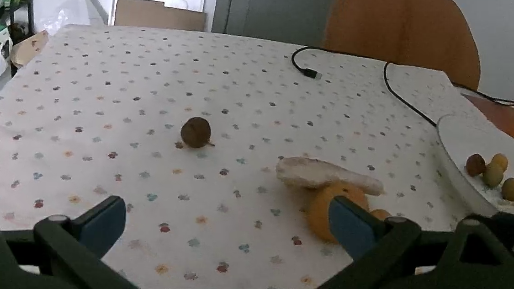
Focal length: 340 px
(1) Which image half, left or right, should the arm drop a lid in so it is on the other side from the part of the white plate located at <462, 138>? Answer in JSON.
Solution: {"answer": "left"}
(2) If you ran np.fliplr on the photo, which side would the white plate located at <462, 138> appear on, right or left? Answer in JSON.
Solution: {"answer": "left"}
